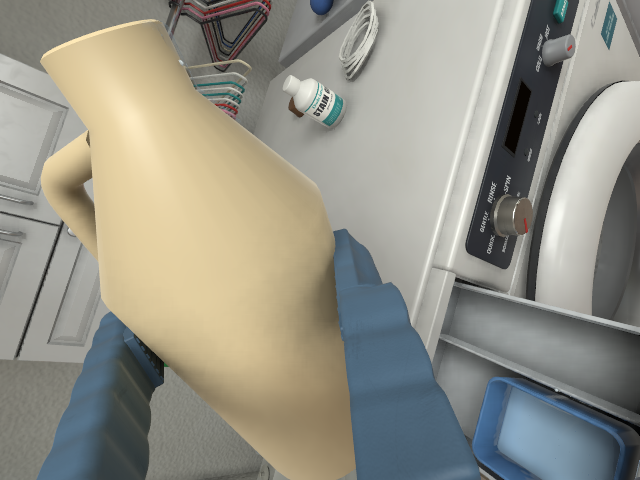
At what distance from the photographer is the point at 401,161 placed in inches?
16.02

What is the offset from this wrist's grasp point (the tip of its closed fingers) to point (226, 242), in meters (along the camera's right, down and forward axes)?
(-0.045, -0.010, -0.078)

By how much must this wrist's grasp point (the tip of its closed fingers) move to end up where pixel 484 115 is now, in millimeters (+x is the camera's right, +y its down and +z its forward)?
(164, -143, 140)

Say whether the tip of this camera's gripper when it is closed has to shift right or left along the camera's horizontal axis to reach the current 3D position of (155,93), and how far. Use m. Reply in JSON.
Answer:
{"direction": "left", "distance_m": 0.069}

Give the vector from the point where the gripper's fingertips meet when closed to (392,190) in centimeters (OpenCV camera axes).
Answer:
(8.3, -7.5, 21.3)

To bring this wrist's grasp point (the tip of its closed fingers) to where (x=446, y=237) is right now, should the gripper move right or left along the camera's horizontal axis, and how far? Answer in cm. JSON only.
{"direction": "right", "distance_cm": 12.2}

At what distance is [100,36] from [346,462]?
0.839 feet

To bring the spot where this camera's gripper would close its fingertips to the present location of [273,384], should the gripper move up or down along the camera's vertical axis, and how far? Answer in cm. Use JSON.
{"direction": "down", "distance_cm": 5.7}

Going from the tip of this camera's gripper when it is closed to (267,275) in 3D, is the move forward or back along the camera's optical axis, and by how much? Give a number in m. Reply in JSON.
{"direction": "back", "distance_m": 0.073}

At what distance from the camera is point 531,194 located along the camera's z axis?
0.391 meters

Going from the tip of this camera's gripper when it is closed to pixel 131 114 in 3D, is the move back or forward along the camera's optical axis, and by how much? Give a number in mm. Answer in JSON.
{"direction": "back", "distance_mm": 83}

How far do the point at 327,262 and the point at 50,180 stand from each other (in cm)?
14.4

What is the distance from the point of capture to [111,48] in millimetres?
100

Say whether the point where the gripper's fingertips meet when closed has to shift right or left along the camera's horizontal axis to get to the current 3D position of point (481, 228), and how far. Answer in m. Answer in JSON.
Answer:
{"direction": "right", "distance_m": 0.161}

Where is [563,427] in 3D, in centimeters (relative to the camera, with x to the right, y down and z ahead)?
(22.0, 16.9, 28.4)

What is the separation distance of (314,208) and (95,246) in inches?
5.45

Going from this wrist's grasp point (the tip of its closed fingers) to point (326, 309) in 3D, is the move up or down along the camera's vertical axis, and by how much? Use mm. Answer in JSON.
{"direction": "down", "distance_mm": 22}

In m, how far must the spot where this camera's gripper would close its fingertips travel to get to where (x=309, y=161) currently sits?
0.458

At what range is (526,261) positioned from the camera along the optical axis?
1.324 ft

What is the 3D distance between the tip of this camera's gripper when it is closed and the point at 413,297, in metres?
0.175
